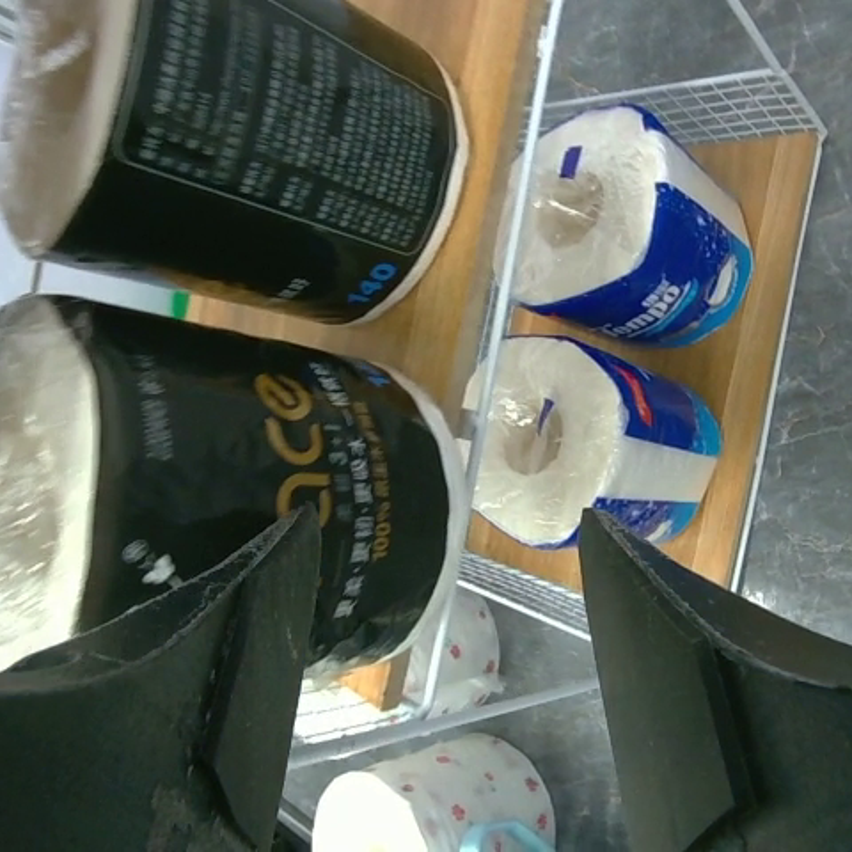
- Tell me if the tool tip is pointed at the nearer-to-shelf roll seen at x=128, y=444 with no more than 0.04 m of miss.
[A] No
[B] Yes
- [A]
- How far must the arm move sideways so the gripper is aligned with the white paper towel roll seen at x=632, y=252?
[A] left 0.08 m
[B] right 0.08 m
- [B]
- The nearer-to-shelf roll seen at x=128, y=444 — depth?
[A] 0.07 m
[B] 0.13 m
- [B]
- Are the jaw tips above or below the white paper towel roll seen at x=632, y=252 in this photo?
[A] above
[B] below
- [B]
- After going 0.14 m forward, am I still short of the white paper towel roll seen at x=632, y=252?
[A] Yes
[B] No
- [A]
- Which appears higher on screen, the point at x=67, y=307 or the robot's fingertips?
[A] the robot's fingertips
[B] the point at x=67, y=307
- [B]
